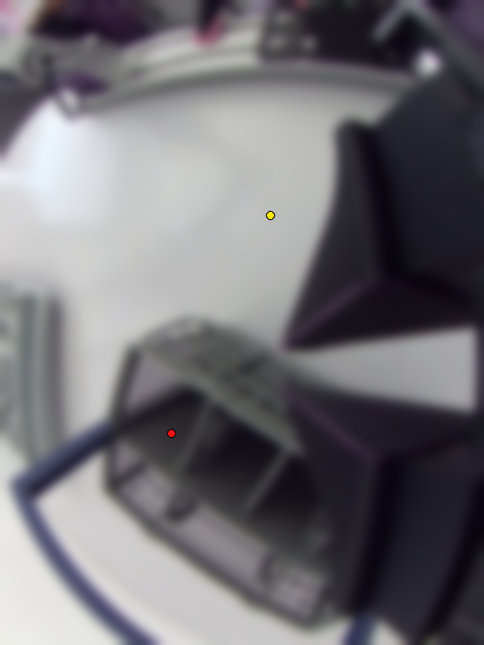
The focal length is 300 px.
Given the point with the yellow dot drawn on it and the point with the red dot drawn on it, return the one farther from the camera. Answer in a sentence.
Of the pair the point with the yellow dot drawn on it and the point with the red dot drawn on it, the one farther out is the point with the yellow dot drawn on it.
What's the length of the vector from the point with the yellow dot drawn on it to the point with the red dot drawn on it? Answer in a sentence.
The actual distance between the point with the yellow dot drawn on it and the point with the red dot drawn on it is close to 7.6 in.
